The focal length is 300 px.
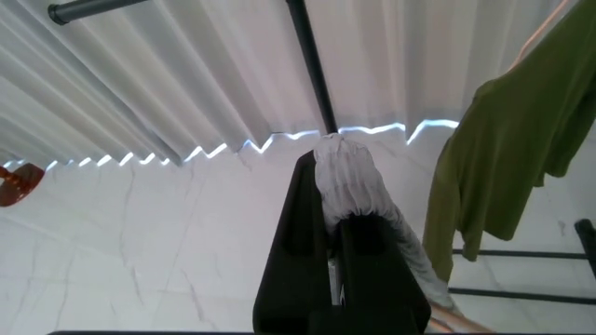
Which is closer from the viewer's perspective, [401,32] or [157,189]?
[401,32]

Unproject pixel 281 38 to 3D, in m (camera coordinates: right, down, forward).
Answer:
(-0.056, -0.521, 1.207)

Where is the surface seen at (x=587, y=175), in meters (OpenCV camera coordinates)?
(1.114, 0.026, 1.142)

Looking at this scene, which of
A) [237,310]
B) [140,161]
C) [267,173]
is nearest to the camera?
[237,310]

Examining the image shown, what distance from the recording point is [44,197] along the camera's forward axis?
82.62 inches

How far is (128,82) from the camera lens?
1424 millimetres

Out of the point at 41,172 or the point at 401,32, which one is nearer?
the point at 401,32

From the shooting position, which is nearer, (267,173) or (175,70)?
(175,70)

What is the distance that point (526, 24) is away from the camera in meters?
1.02

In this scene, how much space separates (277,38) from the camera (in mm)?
1202

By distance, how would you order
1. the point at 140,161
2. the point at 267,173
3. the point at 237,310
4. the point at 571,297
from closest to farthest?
the point at 571,297 < the point at 237,310 < the point at 267,173 < the point at 140,161

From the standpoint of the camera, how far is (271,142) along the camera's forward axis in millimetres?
1764

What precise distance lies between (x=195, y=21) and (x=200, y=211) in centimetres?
93.1

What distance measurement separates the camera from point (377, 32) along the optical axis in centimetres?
113.4

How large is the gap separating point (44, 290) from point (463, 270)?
2.05 meters

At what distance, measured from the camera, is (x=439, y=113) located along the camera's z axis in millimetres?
1416

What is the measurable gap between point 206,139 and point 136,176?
574mm

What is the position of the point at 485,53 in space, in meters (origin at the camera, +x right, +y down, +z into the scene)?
(0.718, -0.436, 1.131)

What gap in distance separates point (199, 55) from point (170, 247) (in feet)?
3.15

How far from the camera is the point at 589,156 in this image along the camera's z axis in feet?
3.87

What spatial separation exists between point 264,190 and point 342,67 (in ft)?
2.34

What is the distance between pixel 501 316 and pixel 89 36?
1.88 m

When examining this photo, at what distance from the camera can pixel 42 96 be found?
156.7 centimetres
